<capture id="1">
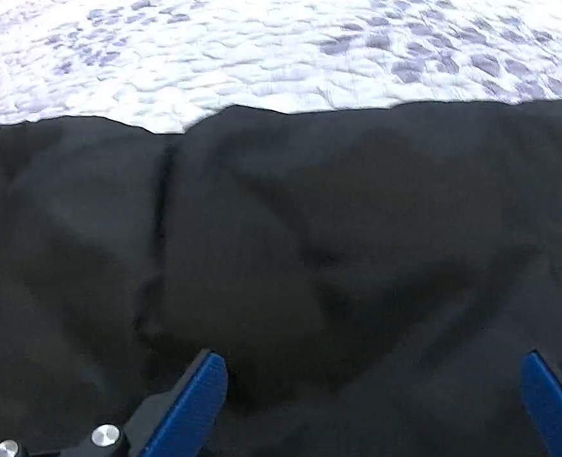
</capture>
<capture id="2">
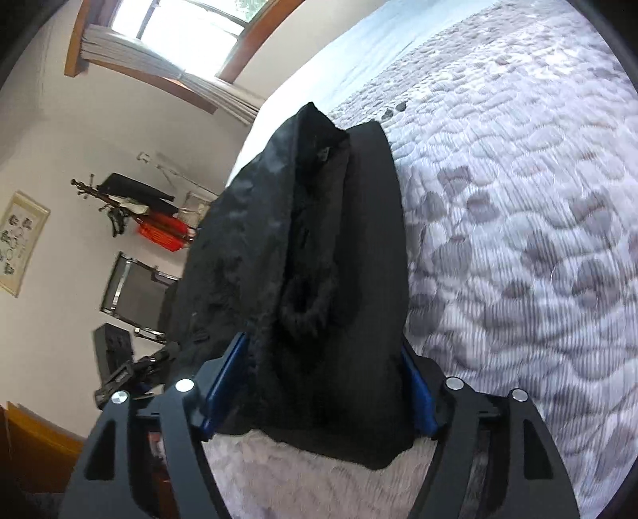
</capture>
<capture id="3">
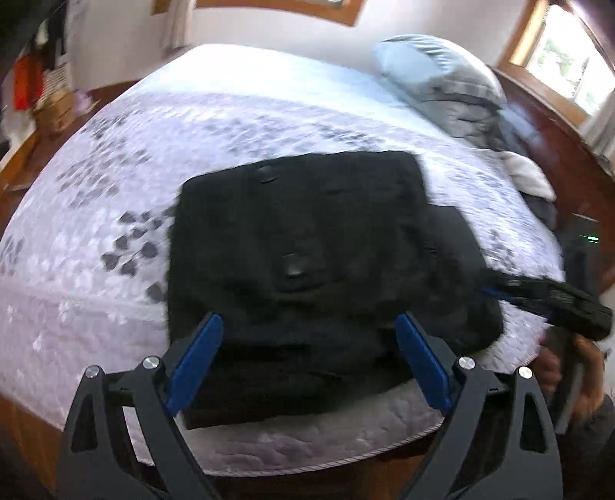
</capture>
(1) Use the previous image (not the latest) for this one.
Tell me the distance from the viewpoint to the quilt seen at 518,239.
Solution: 8.0 centimetres
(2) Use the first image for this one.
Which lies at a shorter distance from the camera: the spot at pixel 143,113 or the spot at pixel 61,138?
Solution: the spot at pixel 61,138
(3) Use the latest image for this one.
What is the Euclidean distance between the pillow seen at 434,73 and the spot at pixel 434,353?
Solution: 115.8 centimetres
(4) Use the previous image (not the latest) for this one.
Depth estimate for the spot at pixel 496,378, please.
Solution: 7.0 centimetres
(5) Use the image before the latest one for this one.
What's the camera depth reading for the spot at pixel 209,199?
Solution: 234.0 centimetres
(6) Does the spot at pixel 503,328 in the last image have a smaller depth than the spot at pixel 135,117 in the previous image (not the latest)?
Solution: yep
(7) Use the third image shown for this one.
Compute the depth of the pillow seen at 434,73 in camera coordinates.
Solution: 70.1 centimetres
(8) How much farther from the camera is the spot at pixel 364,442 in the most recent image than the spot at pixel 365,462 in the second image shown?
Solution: 7.7 centimetres
